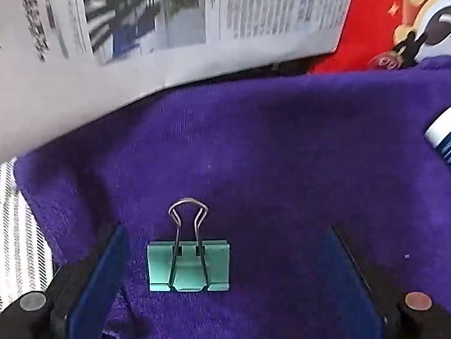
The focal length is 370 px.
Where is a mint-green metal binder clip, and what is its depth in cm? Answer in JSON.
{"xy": [179, 265], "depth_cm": 17.3}
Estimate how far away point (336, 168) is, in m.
0.228
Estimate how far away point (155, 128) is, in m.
0.212
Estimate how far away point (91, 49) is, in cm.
15.9
